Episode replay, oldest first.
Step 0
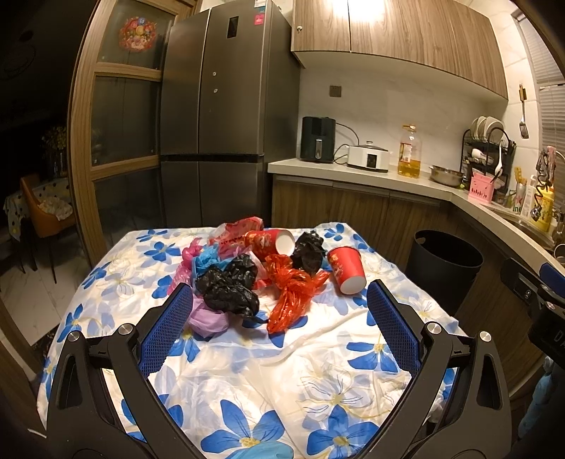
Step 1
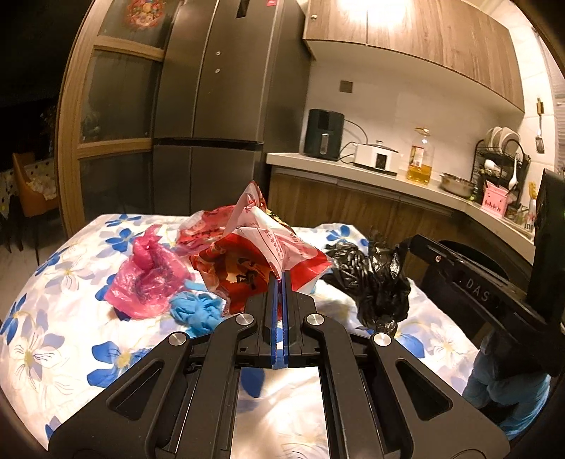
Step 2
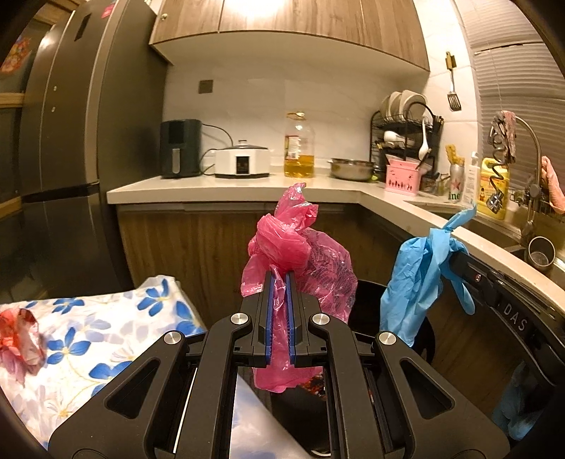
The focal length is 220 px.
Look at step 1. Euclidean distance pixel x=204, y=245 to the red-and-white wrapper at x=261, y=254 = 0.221 m
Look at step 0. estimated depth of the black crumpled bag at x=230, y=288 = 0.293 m
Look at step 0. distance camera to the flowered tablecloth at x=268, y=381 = 0.217 m
